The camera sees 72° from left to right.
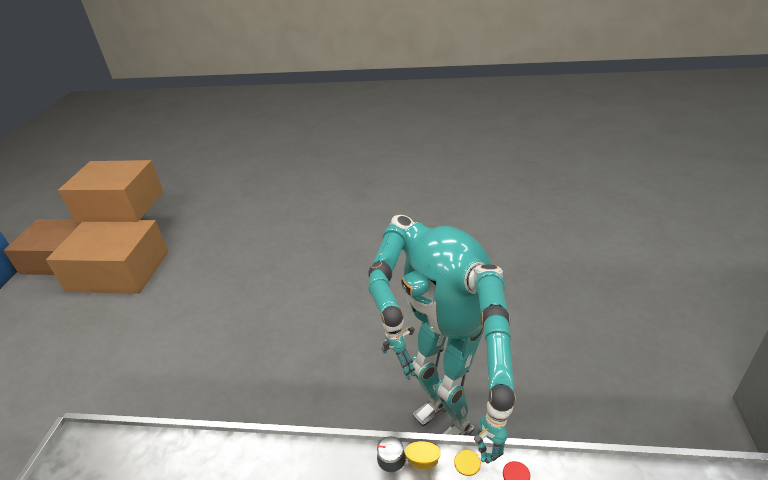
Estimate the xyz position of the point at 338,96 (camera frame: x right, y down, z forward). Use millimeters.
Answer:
(-578, -1823, 6699)

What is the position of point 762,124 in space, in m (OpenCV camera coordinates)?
(3.775, -1.152, 5.259)

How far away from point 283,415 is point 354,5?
5.640 metres

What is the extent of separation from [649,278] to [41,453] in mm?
3579

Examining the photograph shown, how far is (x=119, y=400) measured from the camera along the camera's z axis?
3.180m

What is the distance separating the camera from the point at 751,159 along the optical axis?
476.2cm

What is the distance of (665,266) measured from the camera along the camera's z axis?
373.7cm

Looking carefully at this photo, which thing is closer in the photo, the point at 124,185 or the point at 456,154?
the point at 124,185

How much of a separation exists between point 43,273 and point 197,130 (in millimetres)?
2585

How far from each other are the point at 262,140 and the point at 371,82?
1911 mm

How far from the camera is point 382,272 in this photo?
1985 millimetres

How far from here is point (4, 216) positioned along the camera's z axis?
196.70 inches

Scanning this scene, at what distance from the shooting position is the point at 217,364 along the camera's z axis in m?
3.344

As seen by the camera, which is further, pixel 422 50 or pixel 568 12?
pixel 422 50

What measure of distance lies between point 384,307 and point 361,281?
208.1cm

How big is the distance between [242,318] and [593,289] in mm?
2425

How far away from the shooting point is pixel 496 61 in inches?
281.02

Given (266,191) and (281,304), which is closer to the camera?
(281,304)

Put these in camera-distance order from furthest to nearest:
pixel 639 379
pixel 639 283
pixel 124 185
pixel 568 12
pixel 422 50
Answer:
pixel 422 50 → pixel 568 12 → pixel 124 185 → pixel 639 283 → pixel 639 379

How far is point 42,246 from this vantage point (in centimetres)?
410.5

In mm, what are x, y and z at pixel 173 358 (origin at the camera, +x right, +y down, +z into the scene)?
(-1363, 767, 3413)

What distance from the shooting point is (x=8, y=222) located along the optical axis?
4.905 m

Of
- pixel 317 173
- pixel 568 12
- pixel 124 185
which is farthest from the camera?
pixel 568 12
